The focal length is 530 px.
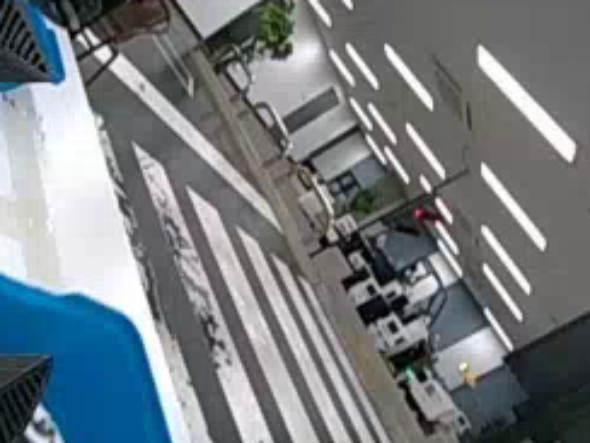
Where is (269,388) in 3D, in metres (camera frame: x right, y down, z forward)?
(-0.167, 1.048, 3.307)

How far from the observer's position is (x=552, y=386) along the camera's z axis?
147.9 cm

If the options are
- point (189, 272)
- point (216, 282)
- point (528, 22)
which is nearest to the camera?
point (189, 272)

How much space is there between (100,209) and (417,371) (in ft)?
30.514

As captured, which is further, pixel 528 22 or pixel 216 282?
pixel 528 22

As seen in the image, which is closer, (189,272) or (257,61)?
(189,272)

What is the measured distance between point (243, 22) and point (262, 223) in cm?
350.8

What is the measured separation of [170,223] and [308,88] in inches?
223.83

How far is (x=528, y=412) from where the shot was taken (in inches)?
56.59

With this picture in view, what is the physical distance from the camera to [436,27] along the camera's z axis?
5622mm

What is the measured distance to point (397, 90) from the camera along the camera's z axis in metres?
8.148

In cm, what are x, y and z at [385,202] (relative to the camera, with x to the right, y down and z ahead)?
(147.3, -32.3, 894.1)

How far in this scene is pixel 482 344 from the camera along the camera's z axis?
10312mm

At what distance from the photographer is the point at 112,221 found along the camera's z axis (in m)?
0.677

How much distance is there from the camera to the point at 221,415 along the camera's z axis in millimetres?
2483

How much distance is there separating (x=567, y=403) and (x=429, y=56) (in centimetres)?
554.7

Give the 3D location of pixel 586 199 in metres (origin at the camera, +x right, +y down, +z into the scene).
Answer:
(2.427, -0.185, 4.677)

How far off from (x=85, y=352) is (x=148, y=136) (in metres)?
3.730

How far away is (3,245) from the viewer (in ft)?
1.446

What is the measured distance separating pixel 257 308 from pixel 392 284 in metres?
6.145

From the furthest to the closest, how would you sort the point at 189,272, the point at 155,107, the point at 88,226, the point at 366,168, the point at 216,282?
the point at 366,168
the point at 155,107
the point at 216,282
the point at 189,272
the point at 88,226

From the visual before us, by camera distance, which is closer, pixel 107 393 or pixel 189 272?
pixel 107 393

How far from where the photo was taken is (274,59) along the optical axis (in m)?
8.251
